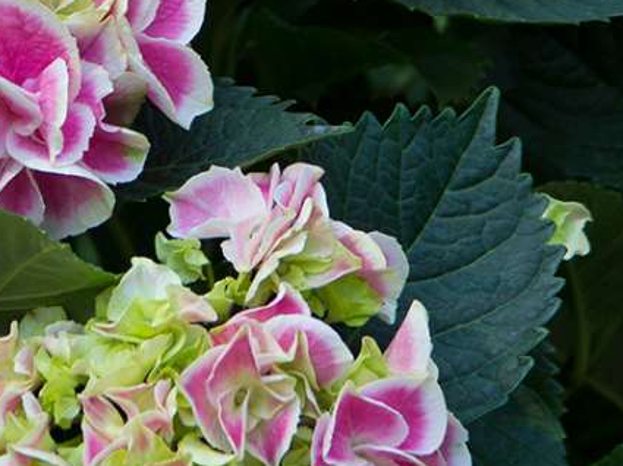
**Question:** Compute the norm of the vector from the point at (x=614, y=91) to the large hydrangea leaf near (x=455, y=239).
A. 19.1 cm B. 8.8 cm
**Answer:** A

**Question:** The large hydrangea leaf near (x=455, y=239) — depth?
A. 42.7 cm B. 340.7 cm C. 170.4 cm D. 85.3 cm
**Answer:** D

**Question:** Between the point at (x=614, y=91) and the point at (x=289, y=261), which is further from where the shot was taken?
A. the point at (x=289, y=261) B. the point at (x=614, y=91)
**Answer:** B

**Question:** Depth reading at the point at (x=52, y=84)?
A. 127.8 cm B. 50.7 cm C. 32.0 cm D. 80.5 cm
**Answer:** D

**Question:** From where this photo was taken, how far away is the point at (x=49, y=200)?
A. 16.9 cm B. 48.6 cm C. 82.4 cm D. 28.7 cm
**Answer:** C

